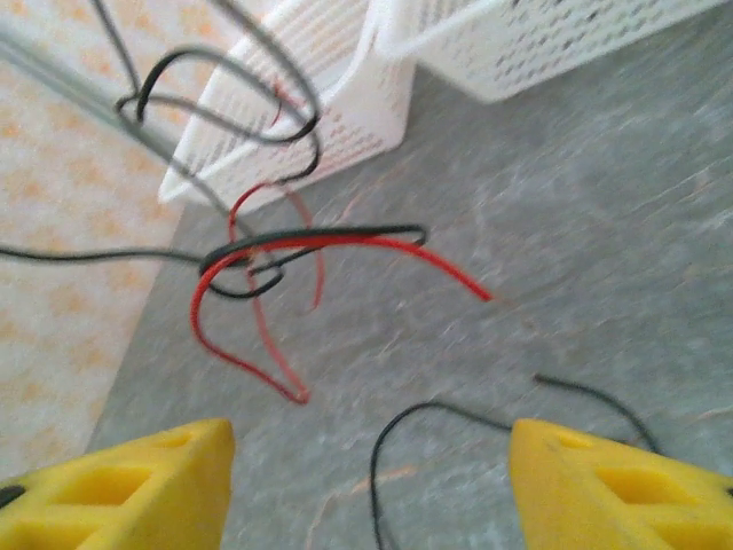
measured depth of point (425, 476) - 273 mm.
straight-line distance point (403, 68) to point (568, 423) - 357 mm.
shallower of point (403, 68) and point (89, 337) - Point (403, 68).
